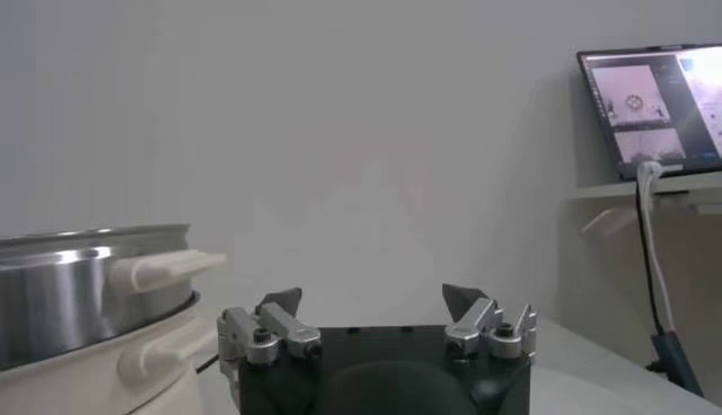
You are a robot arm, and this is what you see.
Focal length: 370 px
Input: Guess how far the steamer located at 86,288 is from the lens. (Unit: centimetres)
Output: About 23.8 centimetres.
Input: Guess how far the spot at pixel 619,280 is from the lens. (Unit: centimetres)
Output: About 66.9 centimetres.
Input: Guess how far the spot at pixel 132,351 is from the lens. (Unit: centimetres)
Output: About 25.7 centimetres.
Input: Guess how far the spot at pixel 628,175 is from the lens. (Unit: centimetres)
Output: About 58.1 centimetres.
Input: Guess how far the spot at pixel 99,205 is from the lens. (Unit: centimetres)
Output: About 64.3 centimetres.
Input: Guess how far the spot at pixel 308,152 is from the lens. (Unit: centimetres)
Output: About 65.3 centimetres.
